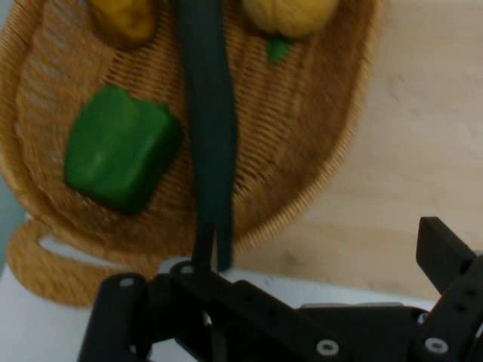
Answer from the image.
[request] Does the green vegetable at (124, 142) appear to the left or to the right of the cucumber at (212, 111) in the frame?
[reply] left
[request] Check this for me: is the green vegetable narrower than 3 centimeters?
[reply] no
